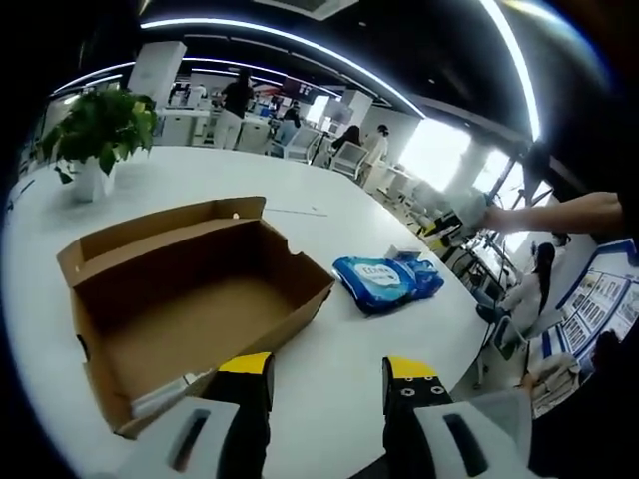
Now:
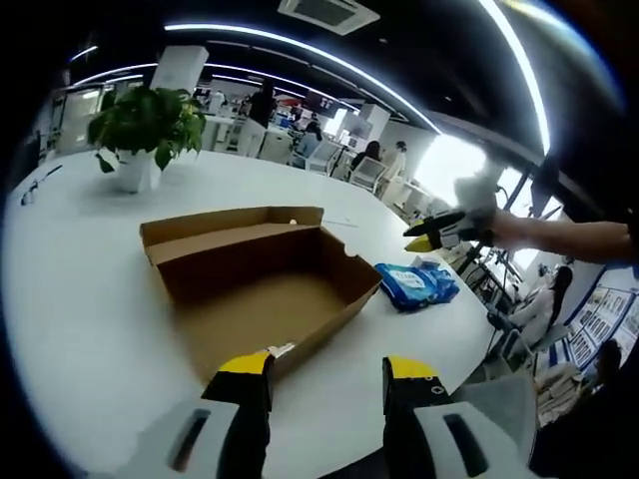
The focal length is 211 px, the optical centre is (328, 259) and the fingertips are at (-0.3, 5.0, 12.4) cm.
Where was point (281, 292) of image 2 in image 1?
[217, 302]
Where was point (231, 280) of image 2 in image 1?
[158, 293]
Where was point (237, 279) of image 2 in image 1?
[165, 291]
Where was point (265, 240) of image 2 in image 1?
[195, 241]
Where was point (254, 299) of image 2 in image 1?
[184, 313]
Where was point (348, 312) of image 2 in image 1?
[294, 323]
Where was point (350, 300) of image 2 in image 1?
[294, 308]
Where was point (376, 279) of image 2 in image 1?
[326, 281]
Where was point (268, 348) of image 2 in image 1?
[186, 375]
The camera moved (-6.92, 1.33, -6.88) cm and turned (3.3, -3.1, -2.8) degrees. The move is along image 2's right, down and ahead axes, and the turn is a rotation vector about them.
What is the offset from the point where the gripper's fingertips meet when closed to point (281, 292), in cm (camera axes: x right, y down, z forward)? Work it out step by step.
In image 1: (217, 302)
Lens distortion: too large to triangulate
Depth by eye ≈ 33.4 cm
Right of the camera ≈ -7.7 cm
Down from the camera ≈ 5.4 cm
Offset = (right, down, depth) − fingertips = (-7.7, 5.4, 33.4) − (-0.3, 5.0, 12.4) = (-7.4, 0.4, 21.0) cm
Between the fingers? no
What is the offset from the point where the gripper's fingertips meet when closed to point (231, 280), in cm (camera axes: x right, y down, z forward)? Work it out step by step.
In image 1: (158, 293)
Lens distortion: too large to triangulate
Depth by eye ≈ 28.5 cm
Right of the camera ≈ -14.3 cm
Down from the camera ≈ 3.1 cm
Offset = (right, down, depth) − fingertips = (-14.3, 3.1, 28.5) − (-0.3, 5.0, 12.4) = (-14.0, -1.9, 16.1) cm
Between the fingers? no
